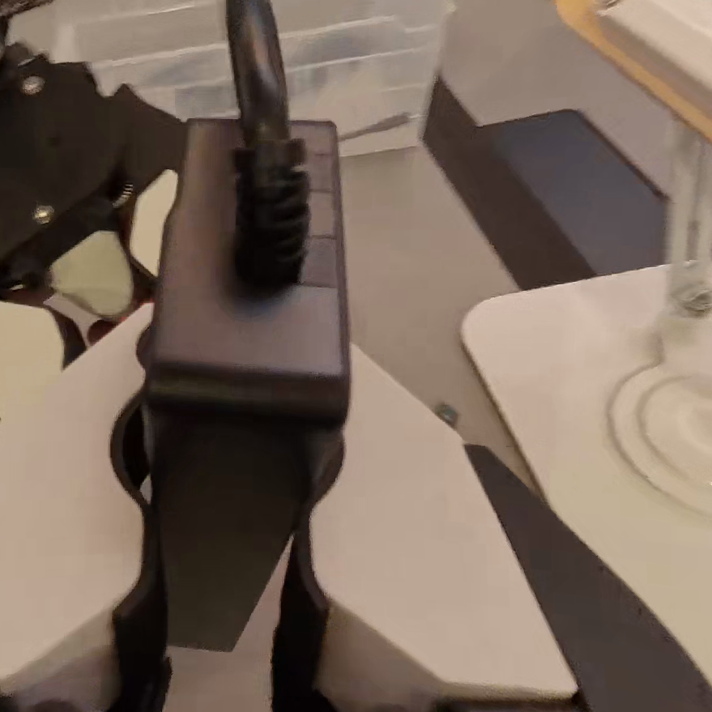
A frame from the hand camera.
Of point x=697, y=614 and point x=126, y=509, which has the smaller depth?
Answer:
point x=126, y=509
Could you check if point x=188, y=75 is closer to the camera than 100cm? (Y/N)
Answer:
Y.
Estimate the real-world distance between point x=227, y=379 and point x=555, y=308. Measure in cm. Digits only.
Answer:
35
Which one is closer to the lens, point x=227, y=379 or point x=555, y=308, in this image?
Answer:
point x=227, y=379
Which lies at a shorter distance from the camera: point x=406, y=308 or point x=466, y=690?
Answer:
point x=466, y=690
